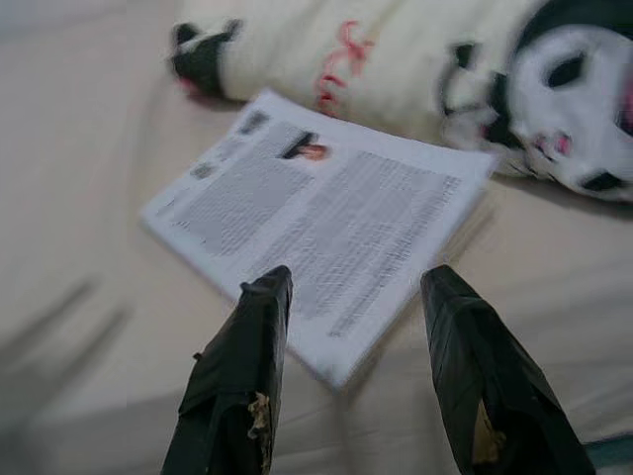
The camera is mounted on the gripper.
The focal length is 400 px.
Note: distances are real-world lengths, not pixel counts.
Between pixel <366, 117> and pixel <631, 90>, what's the distance?
Answer: Approximately 14.4 centimeters.
Assess if pixel <452, 192> is at a larger distance from the camera than pixel <366, 117>.
Answer: no
Range to pixel <182, 429>?
Answer: Around 6.3 centimeters.
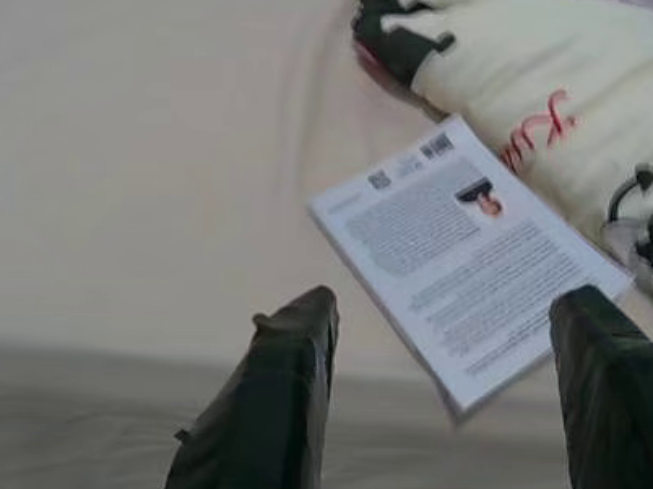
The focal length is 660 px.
Between pixel <325, 376> and pixel <546, 13>, what's the distance?
Answer: Approximately 49.5 centimeters.
Assess if pixel <325, 376> is at a larger distance from the camera than pixel <281, 419>.
Answer: yes
Range to pixel <546, 13>?
Answer: Around 51.0 centimeters.
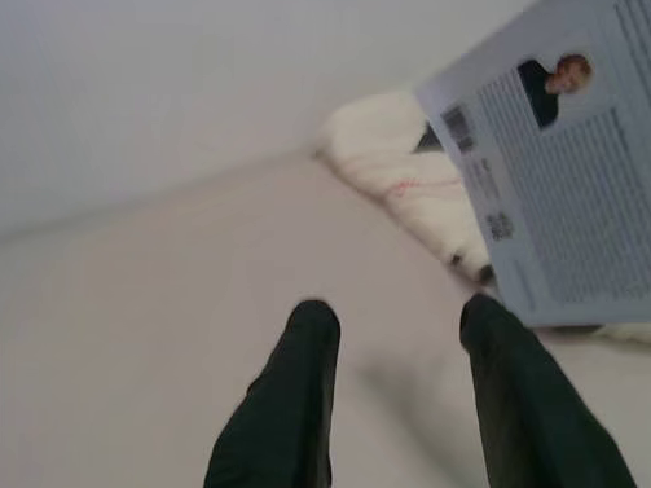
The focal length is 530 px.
Between pixel <397, 470> and pixel <394, 299>, what's the distance?
Answer: Approximately 20.0 centimeters.
Assess if pixel <394, 299> is at a larger distance from the camera than pixel <383, 4>.
Answer: no
Range to pixel <575, 53>?
Answer: Around 21.7 centimeters.
